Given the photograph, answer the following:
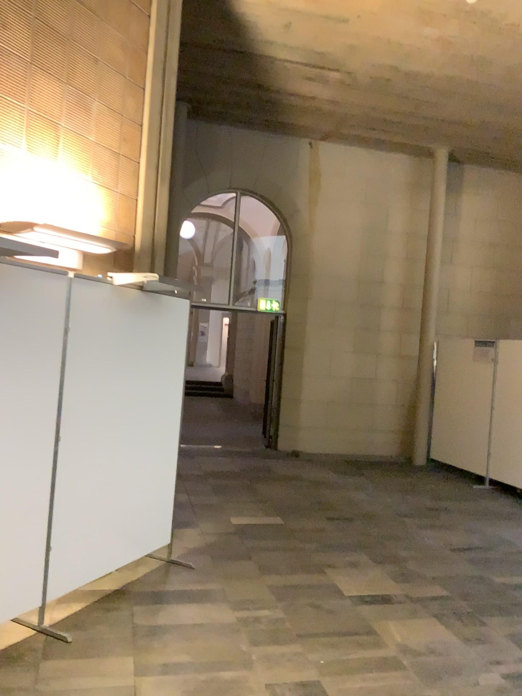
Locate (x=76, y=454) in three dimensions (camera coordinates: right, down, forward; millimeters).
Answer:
(-1048, 648, 3283)

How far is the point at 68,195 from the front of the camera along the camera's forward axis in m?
3.40

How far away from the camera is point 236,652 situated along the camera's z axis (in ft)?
9.88

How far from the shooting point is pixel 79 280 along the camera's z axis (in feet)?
10.6

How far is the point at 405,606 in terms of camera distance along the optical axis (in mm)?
3680

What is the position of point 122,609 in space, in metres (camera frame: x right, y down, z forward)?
(-0.81, 1.58, 3.40)

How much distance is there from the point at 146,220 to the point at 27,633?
8.65ft

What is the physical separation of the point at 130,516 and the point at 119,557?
258 mm

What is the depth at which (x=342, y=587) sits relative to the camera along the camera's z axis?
3887mm

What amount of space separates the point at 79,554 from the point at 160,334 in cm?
145

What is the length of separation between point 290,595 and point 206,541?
1.02m

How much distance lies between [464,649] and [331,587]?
36.8 inches

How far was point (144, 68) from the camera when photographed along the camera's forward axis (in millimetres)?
3967

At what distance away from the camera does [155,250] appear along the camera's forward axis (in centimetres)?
416

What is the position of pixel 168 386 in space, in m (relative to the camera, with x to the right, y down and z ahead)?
(-0.64, 0.32, 4.01)

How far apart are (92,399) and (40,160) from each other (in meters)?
1.38

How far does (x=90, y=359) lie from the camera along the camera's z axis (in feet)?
10.9

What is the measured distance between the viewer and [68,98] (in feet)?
11.1
